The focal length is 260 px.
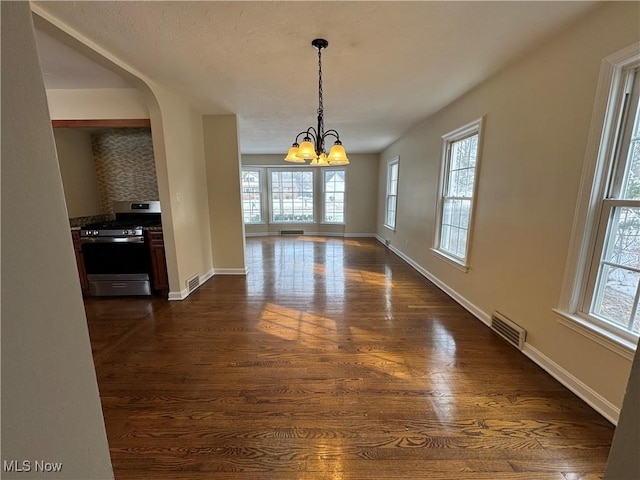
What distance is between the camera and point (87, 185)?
373 centimetres

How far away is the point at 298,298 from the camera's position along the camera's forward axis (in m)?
3.37

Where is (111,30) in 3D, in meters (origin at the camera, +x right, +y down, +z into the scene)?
(-1.47, -1.48, 1.84)

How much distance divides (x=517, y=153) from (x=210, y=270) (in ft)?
13.7

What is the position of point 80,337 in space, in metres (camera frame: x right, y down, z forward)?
(-0.65, 0.26, 0.70)

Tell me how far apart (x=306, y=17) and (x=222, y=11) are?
529 mm

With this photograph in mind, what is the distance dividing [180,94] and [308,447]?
12.1 ft

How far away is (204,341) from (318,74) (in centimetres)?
273

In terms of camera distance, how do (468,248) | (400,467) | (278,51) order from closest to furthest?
1. (400,467)
2. (278,51)
3. (468,248)

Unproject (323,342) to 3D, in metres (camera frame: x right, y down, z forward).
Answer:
(0.03, 0.93, 2.37)

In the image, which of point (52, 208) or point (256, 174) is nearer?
point (52, 208)

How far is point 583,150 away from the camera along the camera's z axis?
1.70m

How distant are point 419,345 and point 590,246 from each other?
4.62 feet

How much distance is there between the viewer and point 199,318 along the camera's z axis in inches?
111

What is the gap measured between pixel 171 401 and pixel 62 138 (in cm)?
375

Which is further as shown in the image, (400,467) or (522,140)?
(522,140)

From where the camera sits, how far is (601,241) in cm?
167

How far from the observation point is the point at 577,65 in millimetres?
1737

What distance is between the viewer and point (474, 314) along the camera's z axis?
2.86m

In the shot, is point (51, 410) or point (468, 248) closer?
point (51, 410)

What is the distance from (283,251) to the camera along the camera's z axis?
6.04 meters

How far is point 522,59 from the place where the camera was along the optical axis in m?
2.16

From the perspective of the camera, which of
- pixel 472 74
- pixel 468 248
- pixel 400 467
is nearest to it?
pixel 400 467
